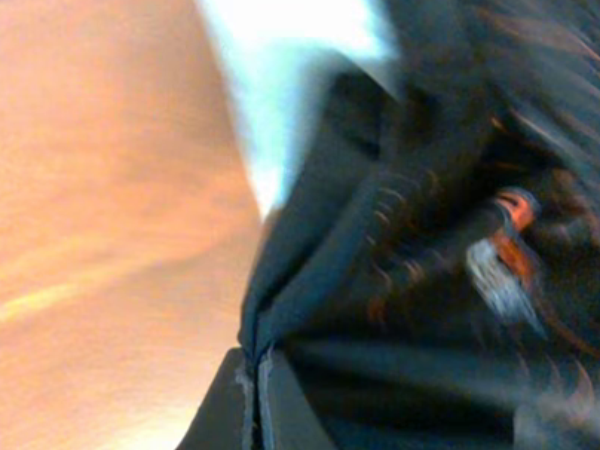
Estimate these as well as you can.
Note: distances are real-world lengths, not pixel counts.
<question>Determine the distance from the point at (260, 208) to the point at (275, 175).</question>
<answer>2.3 centimetres</answer>
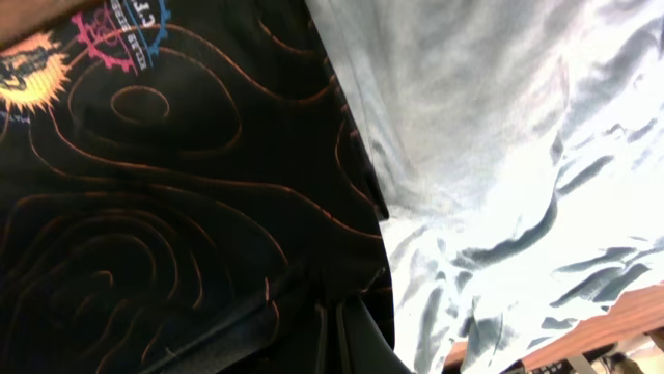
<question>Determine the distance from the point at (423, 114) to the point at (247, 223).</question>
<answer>12.2 centimetres</answer>
